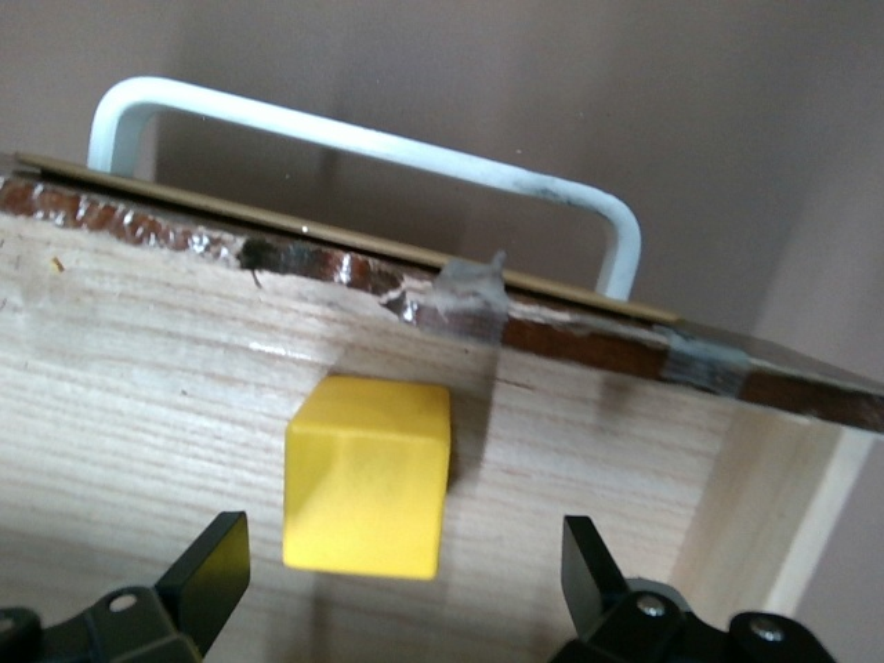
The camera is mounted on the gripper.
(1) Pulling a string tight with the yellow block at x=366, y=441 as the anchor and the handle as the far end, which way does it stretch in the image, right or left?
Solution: left
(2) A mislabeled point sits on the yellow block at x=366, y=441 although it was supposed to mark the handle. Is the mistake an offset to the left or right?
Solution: right
